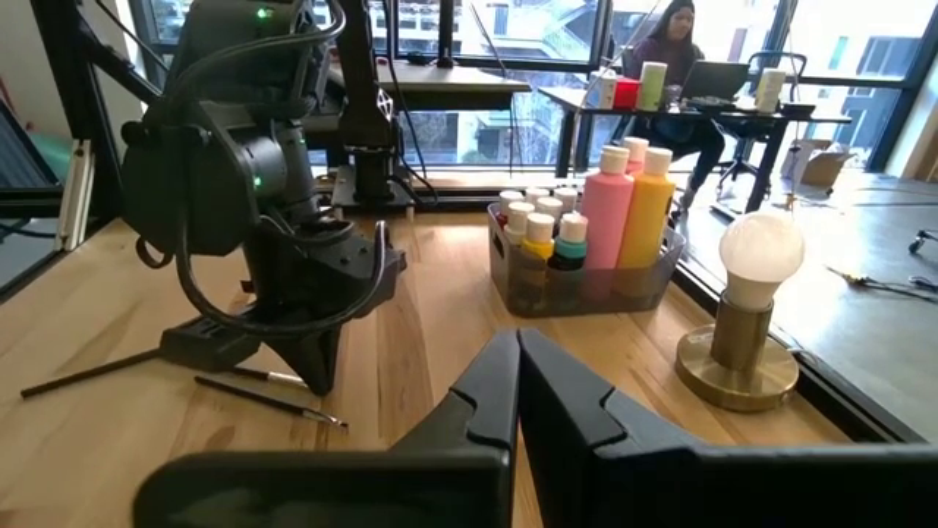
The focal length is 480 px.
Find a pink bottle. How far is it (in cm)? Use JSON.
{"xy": [608, 206], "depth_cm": 48.5}
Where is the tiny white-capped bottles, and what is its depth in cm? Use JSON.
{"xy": [535, 228], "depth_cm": 46.9}
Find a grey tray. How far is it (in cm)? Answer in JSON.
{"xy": [588, 294], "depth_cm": 49.9}
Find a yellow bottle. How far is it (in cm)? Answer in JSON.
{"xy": [650, 204], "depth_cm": 49.0}
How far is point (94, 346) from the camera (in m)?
0.41
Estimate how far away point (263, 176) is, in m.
0.26
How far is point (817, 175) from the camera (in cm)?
352.9
